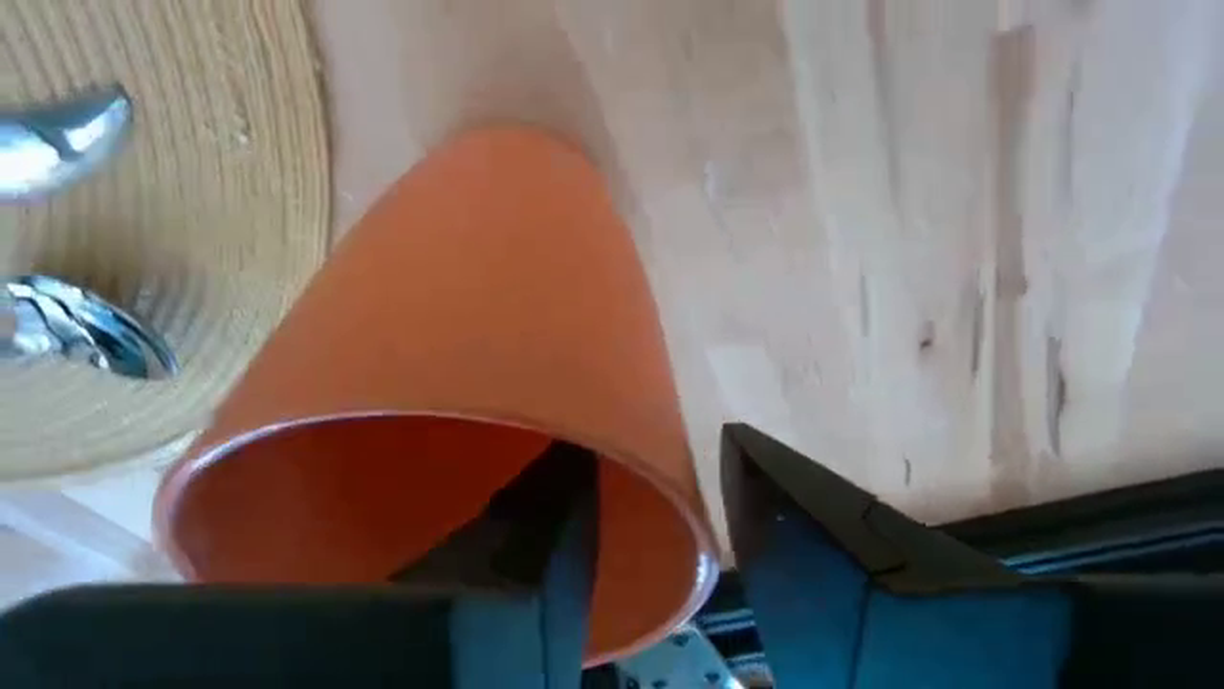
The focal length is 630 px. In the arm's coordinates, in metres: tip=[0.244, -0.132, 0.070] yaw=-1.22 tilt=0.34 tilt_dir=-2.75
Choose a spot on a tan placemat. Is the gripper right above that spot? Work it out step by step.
Tan placemat: at (188, 232)
Spot straight below the gripper: (669, 454)
Gap right in the image ≈ -0.121 m
Gap up in the image ≈ 0.003 m
Image right, in the arm's axes = (cos(yaw), sin(yaw)) = (cos(-1.22), sin(-1.22)) = (0.344, -0.939)
Image up, in the arm's axes = (-sin(yaw), cos(yaw)) = (0.939, 0.344)
Move = gap right * image right + gap up * image up = -0.121 * (0.344, -0.939) + 0.003 * (0.939, 0.344) = (-0.039, 0.115) m
New position = tip + move = (0.244, -0.132) + (-0.039, 0.115) = (0.205, -0.017) m
Distance to move = sqrt((-0.039)^2 + 0.115^2) = 0.121 m
Lined up (within 0.02 m)? 0.121 >= 0.02, so no
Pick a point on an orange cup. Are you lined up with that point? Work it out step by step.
Orange cup: at (465, 347)
Spot straight below the gripper: (669, 454)
Gap right in the image ≈ -0.029 m
Gap up in the image ≈ 0.033 m
Image right, in the arm's axes = (cos(yaw), sin(yaw)) = (cos(-1.22), sin(-1.22)) = (0.344, -0.939)
Image up, in the arm's axes = (-sin(yaw), cos(yaw)) = (0.939, 0.344)
Move = gap right * image right + gap up * image up = -0.029 * (0.344, -0.939) + 0.033 * (0.939, 0.344) = (0.021, 0.039) m
New position = tip + move = (0.244, -0.132) + (0.021, 0.039) = (0.265, -0.093) m
Distance to move = sqrt(0.021^2 + 0.039^2) = 0.044 m
Lined up (within 0.02 m)? 0.044 >= 0.02, so no
